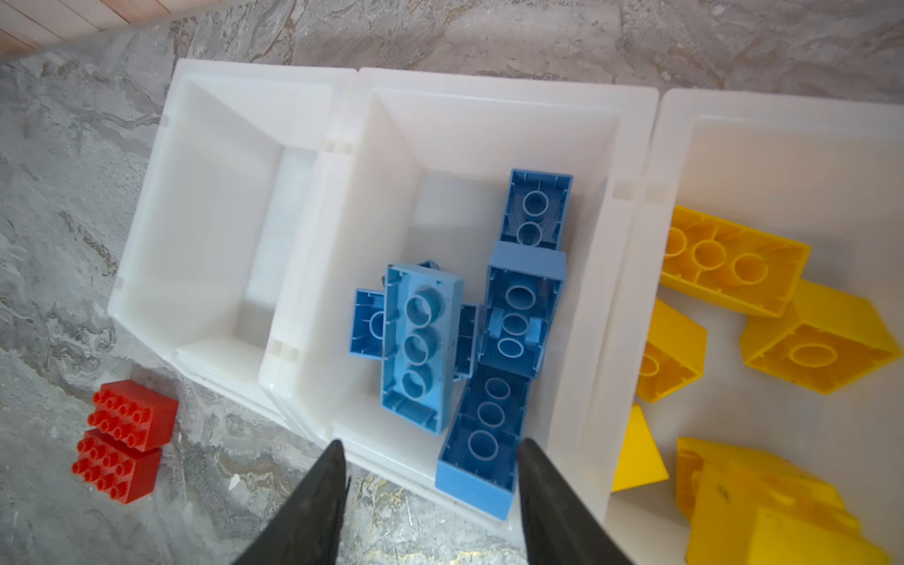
If you removed whichever of the blue lego at <538, 191> or the red lego at <133, 415> is further left in the image, which would remain?
A. the blue lego
B. the red lego
A.
For someone standing opposite the camera and facing it, is the red lego at <133, 415> to their right or left of the blue lego at <538, 191>?
A. right
B. left
A.
